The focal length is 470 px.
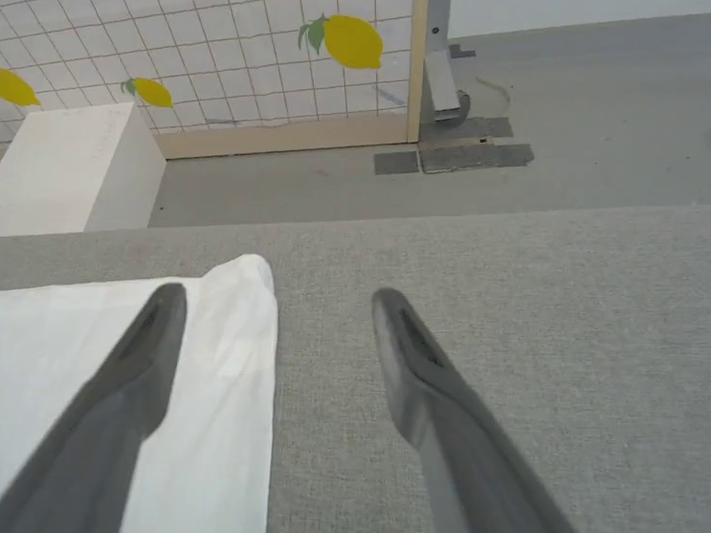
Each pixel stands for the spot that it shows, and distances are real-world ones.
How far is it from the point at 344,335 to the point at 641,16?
2.892 ft

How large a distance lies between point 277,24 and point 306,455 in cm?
61.3

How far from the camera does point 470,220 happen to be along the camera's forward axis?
323 millimetres

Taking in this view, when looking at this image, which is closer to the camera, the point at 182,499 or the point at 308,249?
the point at 182,499

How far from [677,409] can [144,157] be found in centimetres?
79.6

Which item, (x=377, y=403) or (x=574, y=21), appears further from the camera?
(x=574, y=21)

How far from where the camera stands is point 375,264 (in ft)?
0.960

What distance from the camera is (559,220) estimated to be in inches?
12.54

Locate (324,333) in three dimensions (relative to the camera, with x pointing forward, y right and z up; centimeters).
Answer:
(26.1, -1.7, -3.7)

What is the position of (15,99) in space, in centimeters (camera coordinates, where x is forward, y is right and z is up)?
(73.3, -60.2, 30.0)

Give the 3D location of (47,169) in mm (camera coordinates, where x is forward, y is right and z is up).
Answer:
(676, -492, 156)

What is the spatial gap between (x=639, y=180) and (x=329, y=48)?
1.595 feet

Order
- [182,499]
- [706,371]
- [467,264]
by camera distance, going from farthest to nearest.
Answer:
1. [467,264]
2. [706,371]
3. [182,499]

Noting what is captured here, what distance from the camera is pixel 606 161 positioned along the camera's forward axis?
782 mm

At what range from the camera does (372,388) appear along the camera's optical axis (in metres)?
0.240

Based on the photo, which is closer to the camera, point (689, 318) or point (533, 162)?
point (689, 318)

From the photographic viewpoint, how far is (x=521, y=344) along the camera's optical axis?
0.254 m

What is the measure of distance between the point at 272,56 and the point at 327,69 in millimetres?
86

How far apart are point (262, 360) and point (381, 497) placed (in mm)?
85

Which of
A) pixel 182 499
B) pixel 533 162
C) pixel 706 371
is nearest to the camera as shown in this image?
pixel 182 499

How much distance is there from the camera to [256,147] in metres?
0.843

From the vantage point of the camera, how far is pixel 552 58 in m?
0.925

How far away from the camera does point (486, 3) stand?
2.682 ft
